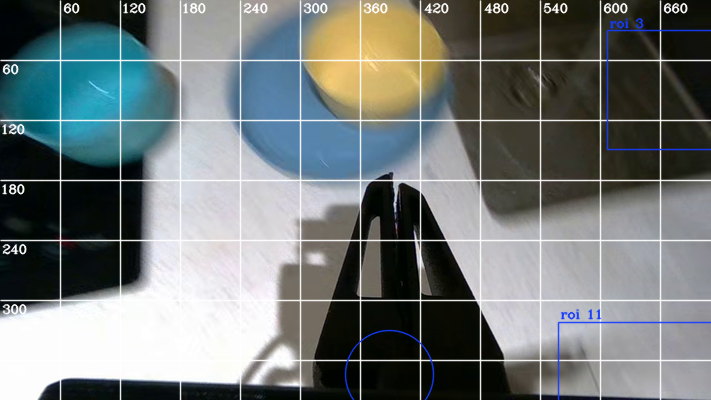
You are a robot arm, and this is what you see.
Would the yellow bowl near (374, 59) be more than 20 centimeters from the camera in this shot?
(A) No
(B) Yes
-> B
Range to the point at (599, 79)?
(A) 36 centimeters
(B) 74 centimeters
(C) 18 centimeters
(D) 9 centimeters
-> A
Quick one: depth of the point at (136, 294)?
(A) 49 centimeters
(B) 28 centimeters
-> B
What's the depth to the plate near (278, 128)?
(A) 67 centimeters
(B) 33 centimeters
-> B
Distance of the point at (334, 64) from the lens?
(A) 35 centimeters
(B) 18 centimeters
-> A
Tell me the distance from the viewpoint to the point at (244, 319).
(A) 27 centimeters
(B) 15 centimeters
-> A
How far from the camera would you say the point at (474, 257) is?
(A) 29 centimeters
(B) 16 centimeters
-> A
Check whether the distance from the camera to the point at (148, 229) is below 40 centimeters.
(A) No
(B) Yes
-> B
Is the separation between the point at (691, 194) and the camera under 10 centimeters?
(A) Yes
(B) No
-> B
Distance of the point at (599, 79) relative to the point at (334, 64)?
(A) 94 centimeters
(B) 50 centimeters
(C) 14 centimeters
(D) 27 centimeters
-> D
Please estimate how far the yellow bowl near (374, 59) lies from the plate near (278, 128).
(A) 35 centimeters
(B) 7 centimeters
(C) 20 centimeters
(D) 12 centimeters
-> D
